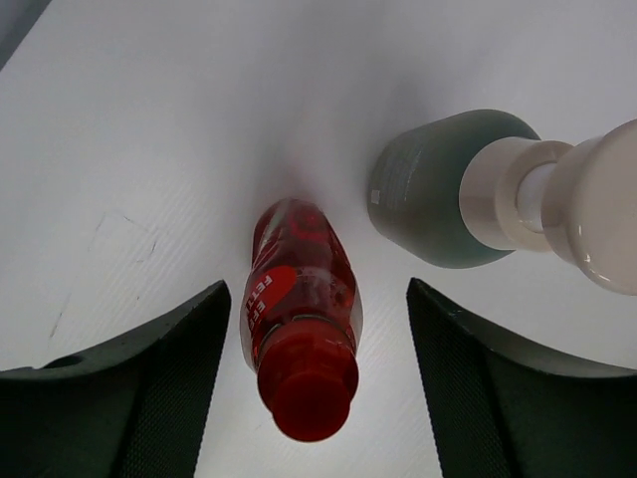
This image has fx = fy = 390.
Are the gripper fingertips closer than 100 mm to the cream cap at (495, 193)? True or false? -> true
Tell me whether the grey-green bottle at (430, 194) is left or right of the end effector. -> right
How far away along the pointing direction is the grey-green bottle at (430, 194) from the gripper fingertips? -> 52 mm
